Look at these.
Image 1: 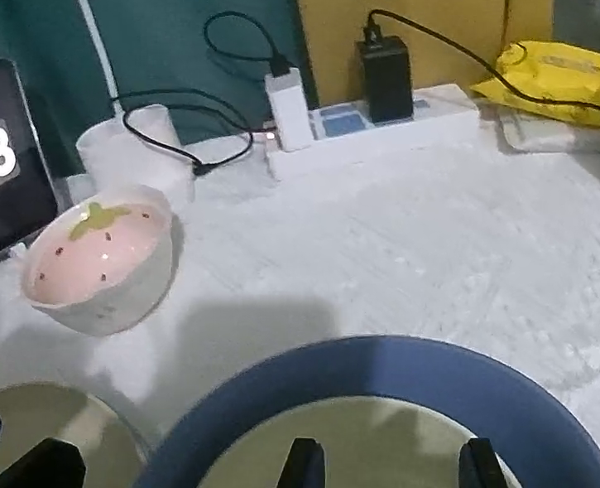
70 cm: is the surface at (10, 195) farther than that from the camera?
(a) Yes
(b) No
b
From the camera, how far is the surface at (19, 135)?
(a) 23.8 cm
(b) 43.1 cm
b
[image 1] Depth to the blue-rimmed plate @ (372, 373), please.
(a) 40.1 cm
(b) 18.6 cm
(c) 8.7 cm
b
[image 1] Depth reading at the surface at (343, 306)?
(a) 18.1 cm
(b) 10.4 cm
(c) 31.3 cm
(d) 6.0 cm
c
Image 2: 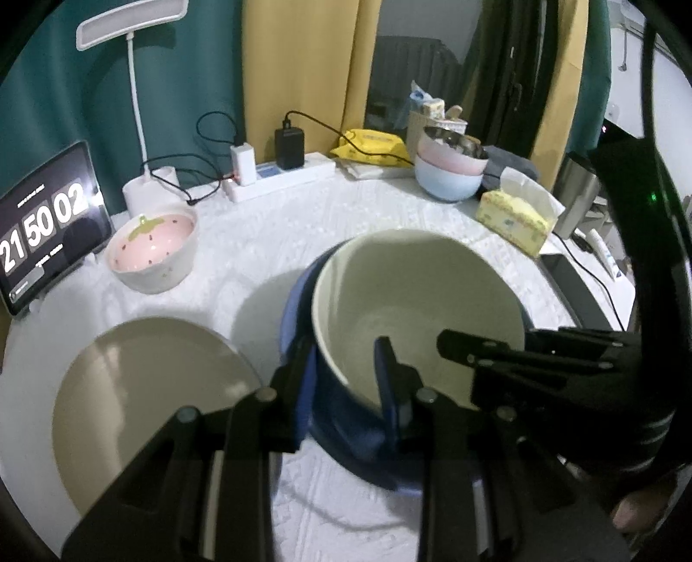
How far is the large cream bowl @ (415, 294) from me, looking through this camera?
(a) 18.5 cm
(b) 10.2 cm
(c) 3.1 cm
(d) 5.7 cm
a
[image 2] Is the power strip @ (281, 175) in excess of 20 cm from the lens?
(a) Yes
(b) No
a
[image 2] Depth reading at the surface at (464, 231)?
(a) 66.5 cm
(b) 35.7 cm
b
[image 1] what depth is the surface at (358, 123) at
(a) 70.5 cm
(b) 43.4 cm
b
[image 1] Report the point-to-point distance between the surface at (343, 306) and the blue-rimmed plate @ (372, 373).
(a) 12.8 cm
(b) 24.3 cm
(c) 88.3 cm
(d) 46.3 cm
a
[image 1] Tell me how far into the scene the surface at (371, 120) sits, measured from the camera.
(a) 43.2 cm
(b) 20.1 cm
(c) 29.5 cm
a
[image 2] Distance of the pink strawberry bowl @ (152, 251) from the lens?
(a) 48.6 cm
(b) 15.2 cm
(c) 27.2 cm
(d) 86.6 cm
c
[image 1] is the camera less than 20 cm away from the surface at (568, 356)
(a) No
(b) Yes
a
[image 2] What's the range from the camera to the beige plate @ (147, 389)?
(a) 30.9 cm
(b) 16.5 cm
b
